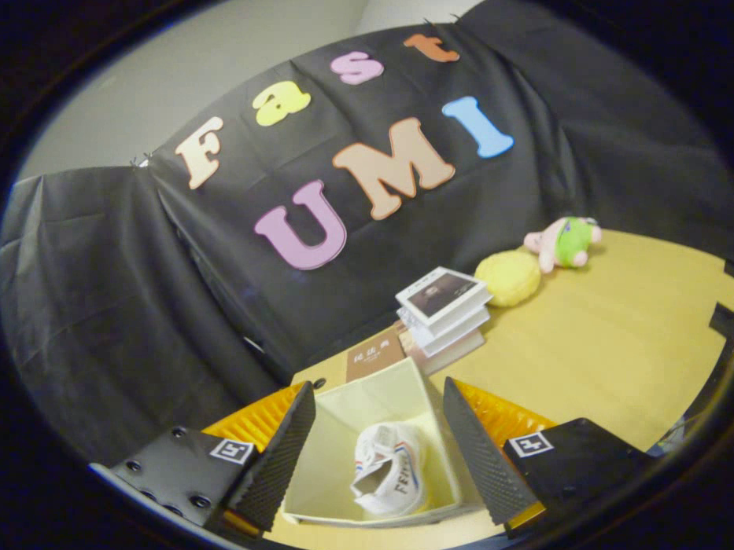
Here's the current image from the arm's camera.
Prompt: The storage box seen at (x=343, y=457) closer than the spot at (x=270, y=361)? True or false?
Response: True.

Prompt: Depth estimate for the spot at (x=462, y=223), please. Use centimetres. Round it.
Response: 91 centimetres.

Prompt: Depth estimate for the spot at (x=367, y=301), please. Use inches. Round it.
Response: 38 inches.

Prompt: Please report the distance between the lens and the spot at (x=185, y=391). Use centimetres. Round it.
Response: 63 centimetres.

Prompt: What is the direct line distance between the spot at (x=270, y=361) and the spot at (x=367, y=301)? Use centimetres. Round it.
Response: 50 centimetres.

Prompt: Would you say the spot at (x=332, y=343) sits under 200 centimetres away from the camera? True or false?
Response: True.

